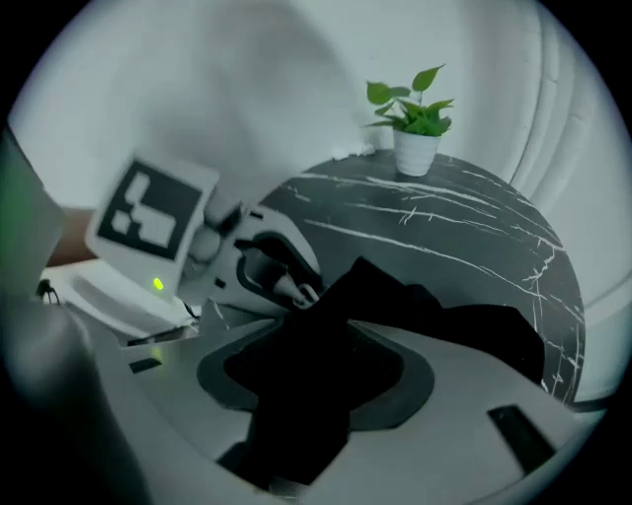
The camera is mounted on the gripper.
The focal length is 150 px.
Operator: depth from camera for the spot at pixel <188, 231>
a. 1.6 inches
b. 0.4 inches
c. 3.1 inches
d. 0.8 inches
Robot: c
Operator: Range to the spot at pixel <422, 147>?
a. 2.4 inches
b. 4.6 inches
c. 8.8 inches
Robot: c
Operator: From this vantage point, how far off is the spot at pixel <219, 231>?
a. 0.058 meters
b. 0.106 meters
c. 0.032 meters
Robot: b
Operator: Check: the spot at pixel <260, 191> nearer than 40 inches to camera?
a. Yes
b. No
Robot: a
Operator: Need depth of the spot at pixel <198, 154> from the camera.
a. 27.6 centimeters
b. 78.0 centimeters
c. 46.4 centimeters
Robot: a
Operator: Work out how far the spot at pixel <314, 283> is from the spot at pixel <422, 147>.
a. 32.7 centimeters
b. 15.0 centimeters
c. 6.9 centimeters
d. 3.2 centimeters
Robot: a
